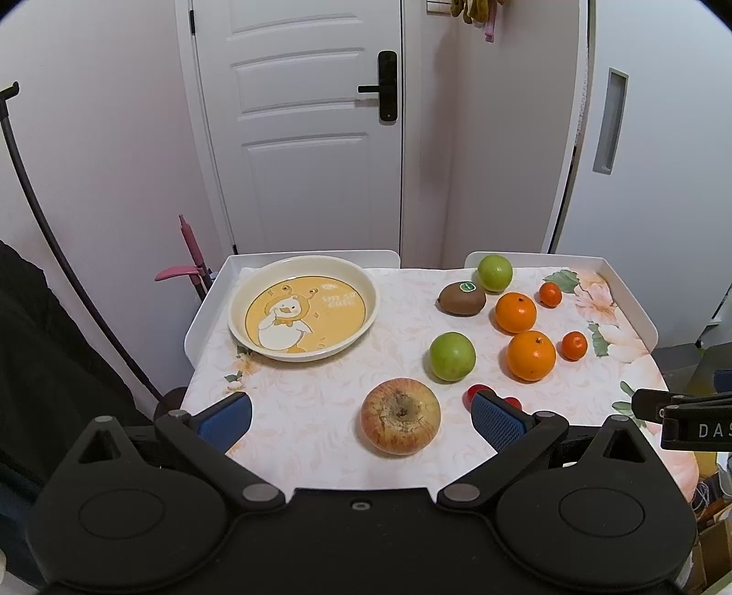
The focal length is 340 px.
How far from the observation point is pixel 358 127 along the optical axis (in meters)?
1.14

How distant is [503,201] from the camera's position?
2.476ft

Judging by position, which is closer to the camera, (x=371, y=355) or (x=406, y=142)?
(x=371, y=355)

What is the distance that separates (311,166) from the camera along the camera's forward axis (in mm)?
1256

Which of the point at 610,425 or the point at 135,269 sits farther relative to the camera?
the point at 135,269

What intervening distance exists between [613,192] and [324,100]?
1015 mm

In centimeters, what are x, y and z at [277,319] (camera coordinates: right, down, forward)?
(-11.4, 0.4, 45.2)

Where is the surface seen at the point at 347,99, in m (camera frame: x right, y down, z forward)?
(-0.053, -0.795, 1.068)

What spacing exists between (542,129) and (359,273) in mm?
447

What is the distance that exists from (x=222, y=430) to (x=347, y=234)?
141.3 centimetres

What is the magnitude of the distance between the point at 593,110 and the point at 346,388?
58.0 centimetres

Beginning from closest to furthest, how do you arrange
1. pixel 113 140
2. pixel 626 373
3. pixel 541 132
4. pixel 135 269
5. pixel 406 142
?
pixel 626 373 < pixel 541 132 < pixel 113 140 < pixel 135 269 < pixel 406 142

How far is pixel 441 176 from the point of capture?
1.27 metres

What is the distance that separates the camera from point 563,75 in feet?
1.26

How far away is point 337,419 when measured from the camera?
1.135 ft

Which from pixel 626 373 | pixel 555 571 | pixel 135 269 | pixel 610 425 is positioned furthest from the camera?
pixel 135 269

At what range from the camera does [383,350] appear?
416mm

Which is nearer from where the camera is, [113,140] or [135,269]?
[113,140]

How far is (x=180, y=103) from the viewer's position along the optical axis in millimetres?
964

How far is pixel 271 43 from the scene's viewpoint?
2.970 ft

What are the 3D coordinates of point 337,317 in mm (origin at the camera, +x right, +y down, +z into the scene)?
(-32, 1, 454)

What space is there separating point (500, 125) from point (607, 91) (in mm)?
362

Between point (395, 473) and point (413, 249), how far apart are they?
131.7 cm
